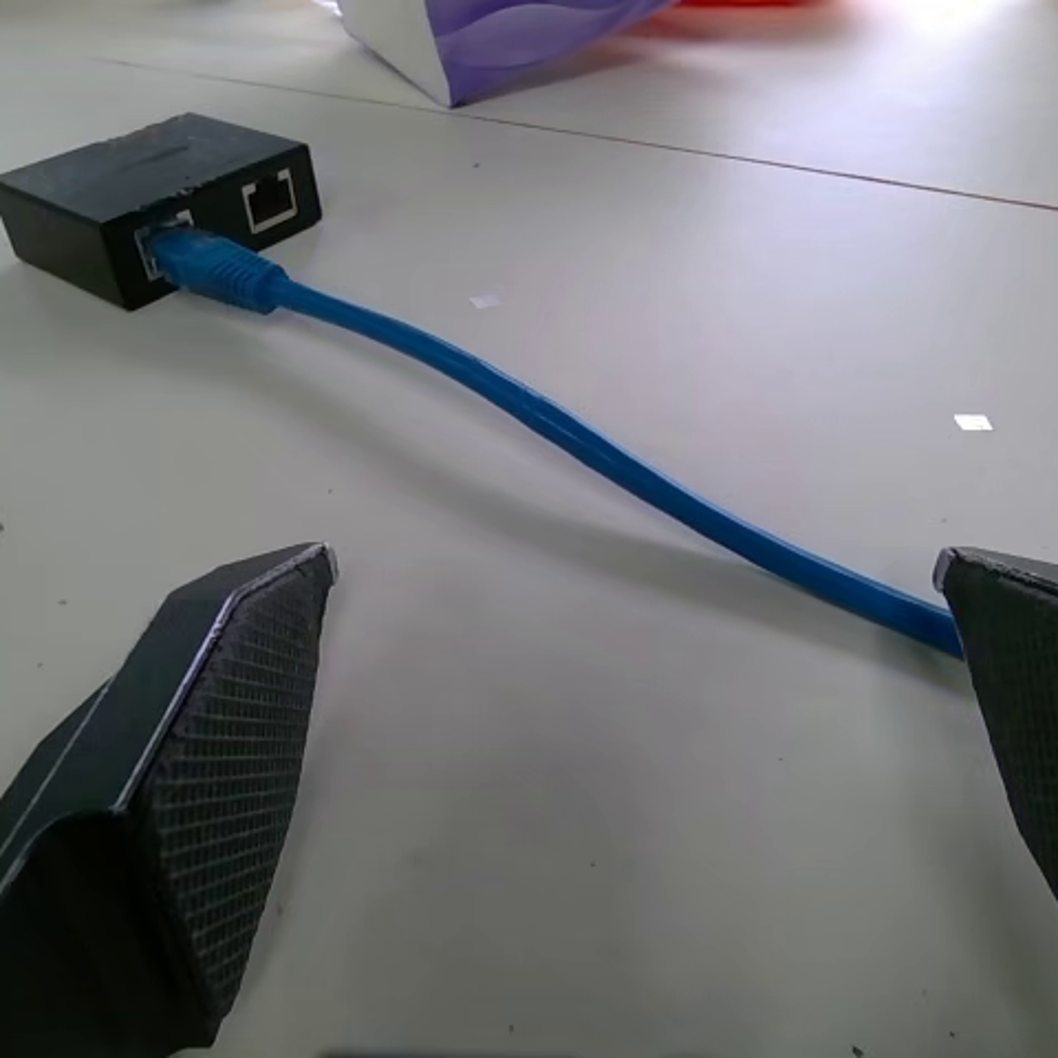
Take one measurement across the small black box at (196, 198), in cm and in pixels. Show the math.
Real span ≈ 6.8 cm
Opposite edges: (20, 257), (309, 161)
Apparent span = √((309 − 20)² + (257 − 161)²) = 305 px
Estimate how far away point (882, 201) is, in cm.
20.6
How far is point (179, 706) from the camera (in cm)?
6.6
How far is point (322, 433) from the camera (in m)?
0.141
